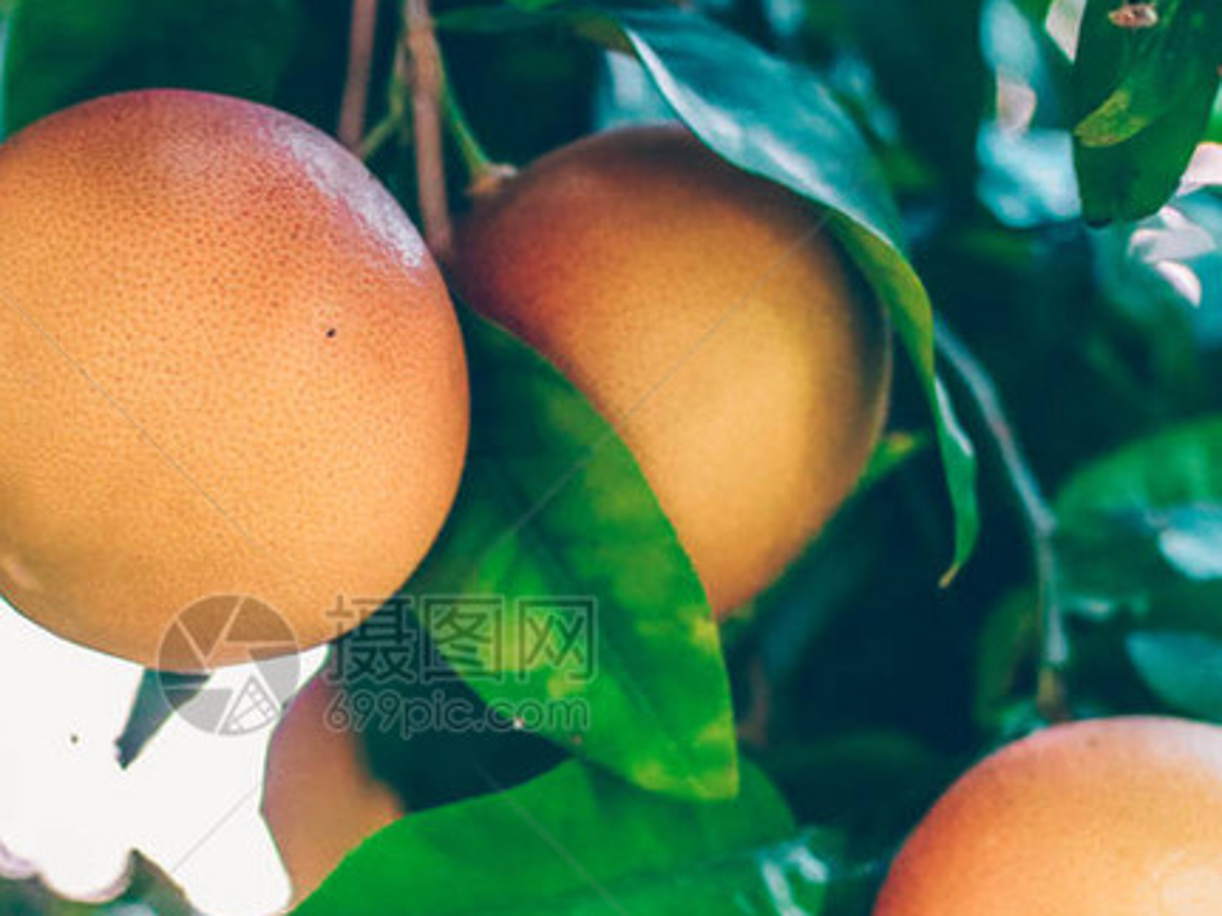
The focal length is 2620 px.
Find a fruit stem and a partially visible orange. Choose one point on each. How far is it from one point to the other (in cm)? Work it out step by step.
Fruit stem: at (1027, 517), depth ≈ 53.2 cm
Partially visible orange: at (177, 375), depth ≈ 43.9 cm
Difference across the image ≈ 16.6 cm
Depth difference = 53.2 − 43.9 = 9.3 cm
Distance = √(difference across the image² + depth difference²) = √(16.6² + 9.3²) = 19.0 cm
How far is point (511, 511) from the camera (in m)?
0.48
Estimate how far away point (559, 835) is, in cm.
46.3
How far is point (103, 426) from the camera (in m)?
0.44
